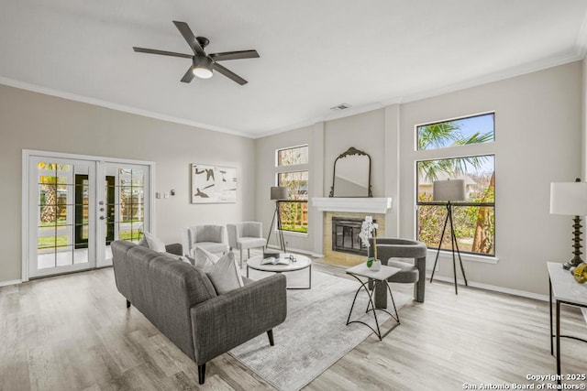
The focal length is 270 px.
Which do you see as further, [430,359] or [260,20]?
[260,20]

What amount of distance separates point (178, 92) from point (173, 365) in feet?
12.3

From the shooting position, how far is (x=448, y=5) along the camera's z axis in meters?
2.32

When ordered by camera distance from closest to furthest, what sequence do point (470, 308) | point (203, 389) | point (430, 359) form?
point (203, 389) → point (430, 359) → point (470, 308)

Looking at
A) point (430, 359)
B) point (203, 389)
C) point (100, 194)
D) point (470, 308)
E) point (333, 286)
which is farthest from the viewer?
point (100, 194)

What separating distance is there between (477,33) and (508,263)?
2.88 metres

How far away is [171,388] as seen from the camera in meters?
1.83

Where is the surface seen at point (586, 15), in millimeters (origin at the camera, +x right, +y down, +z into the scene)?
(2677, -1651, 2449)

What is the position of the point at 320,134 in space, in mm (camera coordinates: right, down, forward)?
(569, -1293, 5641)

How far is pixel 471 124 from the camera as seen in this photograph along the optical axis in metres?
3.95

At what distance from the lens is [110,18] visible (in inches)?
97.6

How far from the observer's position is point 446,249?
416cm

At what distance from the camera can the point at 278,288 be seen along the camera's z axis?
228cm

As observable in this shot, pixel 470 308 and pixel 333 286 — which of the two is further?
pixel 333 286

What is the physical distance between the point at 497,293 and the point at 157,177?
19.5 ft

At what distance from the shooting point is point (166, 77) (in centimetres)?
371

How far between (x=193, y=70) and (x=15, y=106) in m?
3.20

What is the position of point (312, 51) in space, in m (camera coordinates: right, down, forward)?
(0.22, -1.65, 3.08)

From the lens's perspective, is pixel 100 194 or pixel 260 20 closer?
pixel 260 20

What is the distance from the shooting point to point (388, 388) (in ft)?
5.99

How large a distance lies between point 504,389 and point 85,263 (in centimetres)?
569

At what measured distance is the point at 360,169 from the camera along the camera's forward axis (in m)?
5.05

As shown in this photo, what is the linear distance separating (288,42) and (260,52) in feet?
1.28
